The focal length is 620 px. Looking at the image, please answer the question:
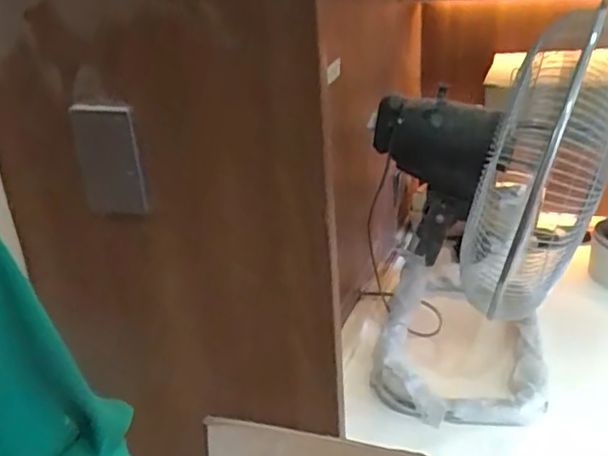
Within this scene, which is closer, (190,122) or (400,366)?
(190,122)

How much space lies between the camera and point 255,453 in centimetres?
80.1

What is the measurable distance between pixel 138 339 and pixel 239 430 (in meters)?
0.176

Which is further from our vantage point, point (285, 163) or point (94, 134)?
point (94, 134)

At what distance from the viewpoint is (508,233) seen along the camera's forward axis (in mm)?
1092

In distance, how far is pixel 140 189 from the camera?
2.318ft

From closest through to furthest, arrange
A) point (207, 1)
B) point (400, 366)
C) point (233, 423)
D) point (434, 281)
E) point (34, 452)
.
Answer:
point (34, 452) → point (207, 1) → point (233, 423) → point (400, 366) → point (434, 281)

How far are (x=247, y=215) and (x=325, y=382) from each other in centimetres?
21.7

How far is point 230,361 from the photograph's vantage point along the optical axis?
77.9 centimetres

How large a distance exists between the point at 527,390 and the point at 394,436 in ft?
0.653

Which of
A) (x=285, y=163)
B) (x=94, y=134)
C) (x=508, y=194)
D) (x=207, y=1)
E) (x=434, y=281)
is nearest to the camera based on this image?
(x=207, y=1)

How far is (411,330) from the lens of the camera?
1070mm

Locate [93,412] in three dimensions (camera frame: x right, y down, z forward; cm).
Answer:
(-11.1, 9.8, 33.6)

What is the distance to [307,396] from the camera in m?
0.746

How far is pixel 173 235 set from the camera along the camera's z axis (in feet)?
2.465

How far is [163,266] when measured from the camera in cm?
77.4

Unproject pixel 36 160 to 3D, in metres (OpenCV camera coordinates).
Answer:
(-0.318, -0.080, 0.756)

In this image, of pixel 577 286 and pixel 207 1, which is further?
pixel 577 286

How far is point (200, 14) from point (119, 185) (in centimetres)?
23.3

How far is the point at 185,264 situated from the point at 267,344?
5.47 inches

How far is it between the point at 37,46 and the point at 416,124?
1.632 feet

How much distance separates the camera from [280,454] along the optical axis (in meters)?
0.788

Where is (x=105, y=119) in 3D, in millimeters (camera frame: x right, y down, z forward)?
(-214, -117, 684)
